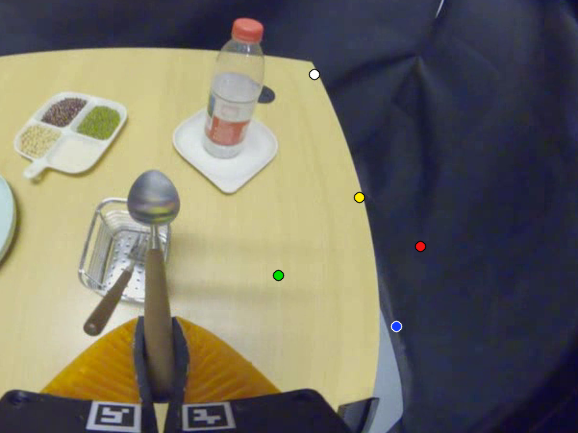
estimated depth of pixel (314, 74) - 60.4 cm
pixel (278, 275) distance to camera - 38.0 cm
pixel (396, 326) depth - 90.3 cm
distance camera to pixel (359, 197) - 48.0 cm
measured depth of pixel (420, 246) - 84.9 cm
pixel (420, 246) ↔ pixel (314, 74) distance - 60.1 cm
